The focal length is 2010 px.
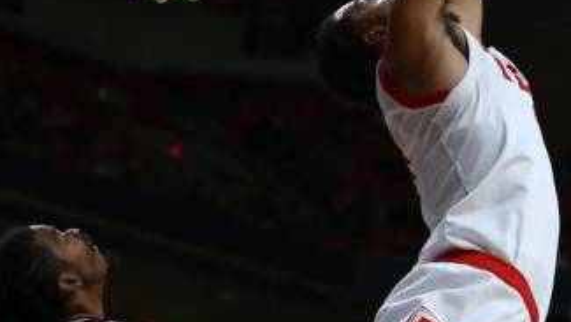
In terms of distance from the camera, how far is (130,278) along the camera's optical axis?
27.4 metres

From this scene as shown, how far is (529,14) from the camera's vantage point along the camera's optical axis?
31227 millimetres

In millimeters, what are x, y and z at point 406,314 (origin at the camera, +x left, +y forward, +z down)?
(-303, 5017, 382)

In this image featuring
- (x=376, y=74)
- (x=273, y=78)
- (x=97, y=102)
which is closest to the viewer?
(x=376, y=74)

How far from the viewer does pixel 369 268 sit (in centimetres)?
2689

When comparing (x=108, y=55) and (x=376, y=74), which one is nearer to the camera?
(x=376, y=74)

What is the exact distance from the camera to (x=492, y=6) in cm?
3166

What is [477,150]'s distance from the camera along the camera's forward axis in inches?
205

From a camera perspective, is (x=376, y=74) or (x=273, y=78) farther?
(x=273, y=78)

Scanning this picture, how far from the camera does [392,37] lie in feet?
16.7

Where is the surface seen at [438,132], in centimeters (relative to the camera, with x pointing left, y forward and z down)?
(-40, 523, -7)

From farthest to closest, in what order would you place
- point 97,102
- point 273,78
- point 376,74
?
point 273,78, point 97,102, point 376,74

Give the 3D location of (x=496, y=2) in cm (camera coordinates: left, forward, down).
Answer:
(-332, 3158, -249)

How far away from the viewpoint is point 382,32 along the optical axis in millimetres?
5317

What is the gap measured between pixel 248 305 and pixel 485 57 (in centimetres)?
2363

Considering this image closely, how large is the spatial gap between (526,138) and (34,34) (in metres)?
25.6

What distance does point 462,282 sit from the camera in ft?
16.5

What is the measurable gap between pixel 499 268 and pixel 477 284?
0.27ft

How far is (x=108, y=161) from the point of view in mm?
25337

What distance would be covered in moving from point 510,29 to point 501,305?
1049 inches

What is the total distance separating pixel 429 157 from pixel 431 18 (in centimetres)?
41

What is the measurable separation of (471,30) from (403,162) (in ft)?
76.3
